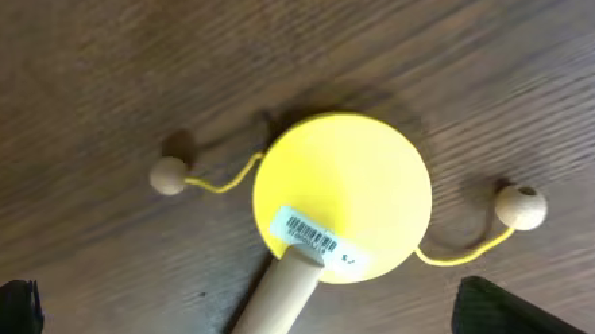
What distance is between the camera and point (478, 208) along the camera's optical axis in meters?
0.133

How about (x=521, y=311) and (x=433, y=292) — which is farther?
(x=433, y=292)

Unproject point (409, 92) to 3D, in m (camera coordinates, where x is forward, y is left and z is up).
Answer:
(0.125, -0.031, 0.021)

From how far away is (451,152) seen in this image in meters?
0.129

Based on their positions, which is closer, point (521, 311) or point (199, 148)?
point (521, 311)

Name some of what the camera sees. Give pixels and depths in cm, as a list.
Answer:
- yellow drum rattle (343, 213): 12.5 cm
- wooden handle (269, 322): 13.3 cm

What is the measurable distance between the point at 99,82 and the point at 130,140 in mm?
21

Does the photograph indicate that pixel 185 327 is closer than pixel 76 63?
No

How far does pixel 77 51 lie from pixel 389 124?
0.098m

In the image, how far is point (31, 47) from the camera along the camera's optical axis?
0.131 meters

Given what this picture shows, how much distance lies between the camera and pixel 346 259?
128 mm

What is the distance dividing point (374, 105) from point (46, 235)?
0.401 feet

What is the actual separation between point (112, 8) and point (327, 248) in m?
0.096

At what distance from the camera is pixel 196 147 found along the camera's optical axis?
13.5 cm

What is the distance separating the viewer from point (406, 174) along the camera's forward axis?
0.402ft

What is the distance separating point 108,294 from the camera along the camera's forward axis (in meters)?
0.155

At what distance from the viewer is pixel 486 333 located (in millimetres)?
89

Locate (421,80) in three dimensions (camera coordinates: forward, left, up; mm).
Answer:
(124, -34, 24)
